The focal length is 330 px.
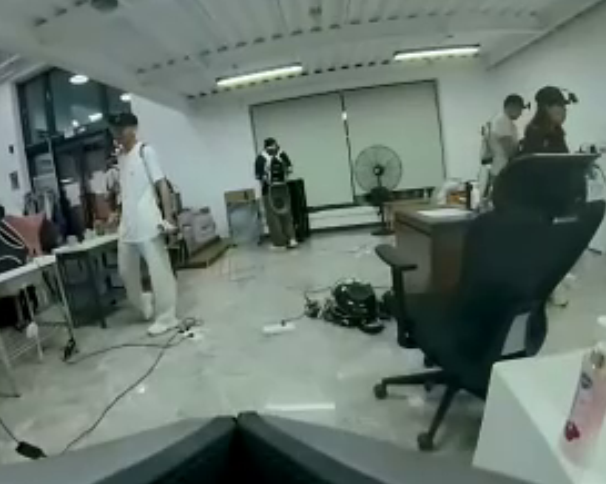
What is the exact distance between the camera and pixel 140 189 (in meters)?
2.271

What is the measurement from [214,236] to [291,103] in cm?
273.6

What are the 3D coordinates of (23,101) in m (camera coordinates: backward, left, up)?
(-5.713, 6.203, 3.371)

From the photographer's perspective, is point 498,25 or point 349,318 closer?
point 349,318

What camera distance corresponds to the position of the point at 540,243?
0.845 metres

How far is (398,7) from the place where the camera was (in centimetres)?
341.0

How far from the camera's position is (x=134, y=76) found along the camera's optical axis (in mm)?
3926

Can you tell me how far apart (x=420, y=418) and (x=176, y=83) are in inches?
200.40

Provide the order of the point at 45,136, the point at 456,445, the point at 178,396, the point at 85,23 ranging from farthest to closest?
the point at 45,136
the point at 85,23
the point at 178,396
the point at 456,445

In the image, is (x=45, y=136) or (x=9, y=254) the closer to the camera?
(x=9, y=254)

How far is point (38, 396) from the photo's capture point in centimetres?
153.0

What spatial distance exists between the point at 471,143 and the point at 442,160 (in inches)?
22.89

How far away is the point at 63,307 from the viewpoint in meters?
2.193

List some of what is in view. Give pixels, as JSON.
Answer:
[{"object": "bottle", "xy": [591, 387]}]

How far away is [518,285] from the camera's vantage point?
3.046ft

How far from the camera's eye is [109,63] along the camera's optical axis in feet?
11.027

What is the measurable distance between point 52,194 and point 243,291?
19.221 ft

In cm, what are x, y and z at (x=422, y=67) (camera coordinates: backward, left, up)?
(-533.1, -207.6, 289.3)
